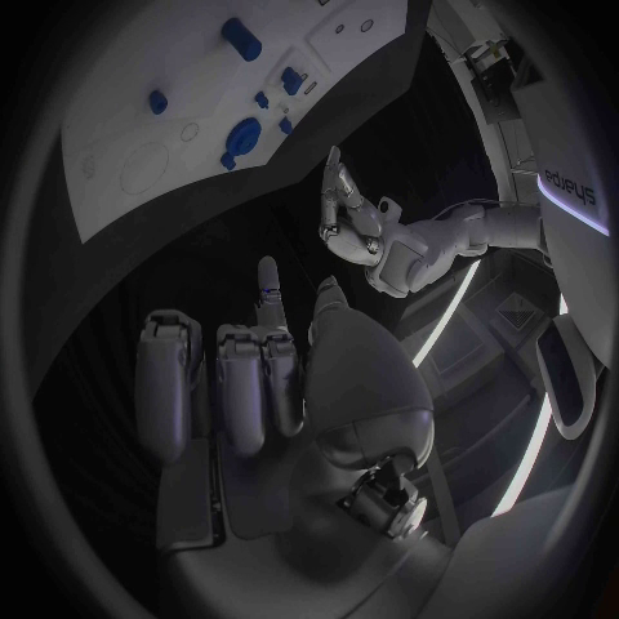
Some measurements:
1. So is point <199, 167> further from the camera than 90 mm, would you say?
Yes
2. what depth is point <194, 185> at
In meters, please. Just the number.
0.228
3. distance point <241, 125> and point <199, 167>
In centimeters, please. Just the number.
8.0
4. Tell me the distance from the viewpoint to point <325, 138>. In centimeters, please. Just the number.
47.0
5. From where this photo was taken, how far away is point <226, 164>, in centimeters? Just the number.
22.8
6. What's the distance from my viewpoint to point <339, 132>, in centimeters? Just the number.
48.7
